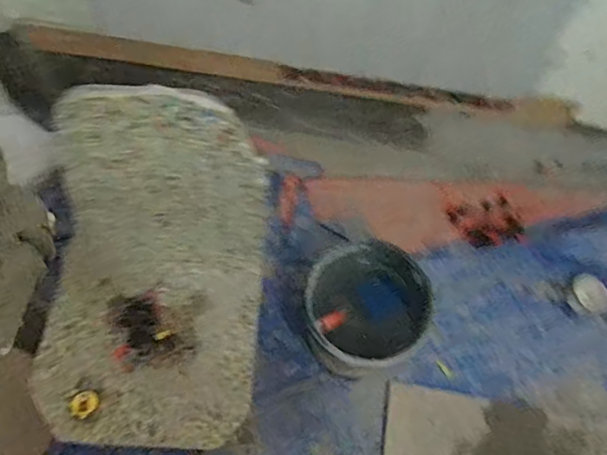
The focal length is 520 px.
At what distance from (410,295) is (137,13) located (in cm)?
111.8

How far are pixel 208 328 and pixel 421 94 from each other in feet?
3.015

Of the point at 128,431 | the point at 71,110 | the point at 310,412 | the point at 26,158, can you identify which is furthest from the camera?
the point at 26,158

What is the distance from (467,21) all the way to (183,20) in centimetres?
79.3

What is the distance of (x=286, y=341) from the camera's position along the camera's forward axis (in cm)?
147.8

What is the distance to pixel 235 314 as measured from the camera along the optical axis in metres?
1.134

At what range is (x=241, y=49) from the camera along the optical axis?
156.4 centimetres

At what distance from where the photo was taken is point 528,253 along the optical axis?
1711 mm

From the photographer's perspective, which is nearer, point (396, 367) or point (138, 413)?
point (138, 413)

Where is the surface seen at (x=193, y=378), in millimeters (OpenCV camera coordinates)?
(-226, 309, 1068)

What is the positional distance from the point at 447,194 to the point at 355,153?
0.341 meters

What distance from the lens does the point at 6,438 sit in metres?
1.243

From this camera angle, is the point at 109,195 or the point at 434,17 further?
the point at 434,17

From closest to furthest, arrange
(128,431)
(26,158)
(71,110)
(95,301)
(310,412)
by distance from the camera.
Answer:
(71,110) < (128,431) < (95,301) < (310,412) < (26,158)

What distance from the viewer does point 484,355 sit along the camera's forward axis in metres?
1.540

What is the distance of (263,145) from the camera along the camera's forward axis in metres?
1.808

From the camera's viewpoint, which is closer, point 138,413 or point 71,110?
point 71,110

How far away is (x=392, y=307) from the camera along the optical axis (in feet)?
4.781

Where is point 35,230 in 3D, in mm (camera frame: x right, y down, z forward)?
(-139, 2, 264)

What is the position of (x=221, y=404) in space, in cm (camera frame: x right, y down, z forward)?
(-16.3, 35.0, 103.5)

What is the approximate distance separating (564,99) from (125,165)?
122.7cm

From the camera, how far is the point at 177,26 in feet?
4.959

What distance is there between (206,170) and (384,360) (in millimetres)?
779
